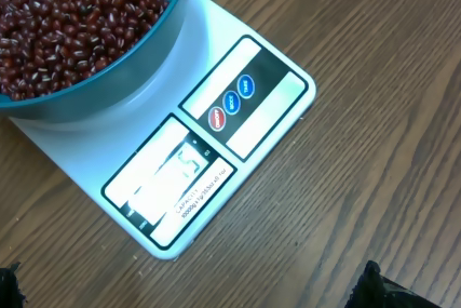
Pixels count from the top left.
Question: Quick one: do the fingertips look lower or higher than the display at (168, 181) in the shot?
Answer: In the shot, the fingertips appear lower than the display at (168, 181).

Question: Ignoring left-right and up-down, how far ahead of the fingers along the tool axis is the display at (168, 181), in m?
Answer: The forward distance from the fingertips along the tool axis to the display at (168, 181) is 0.121 metres.

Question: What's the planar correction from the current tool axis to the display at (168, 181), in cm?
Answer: The sideways and vertical offset from the gripper's axis to the display at (168, 181) is 1.4 centimetres to the left and 3.3 centimetres down.

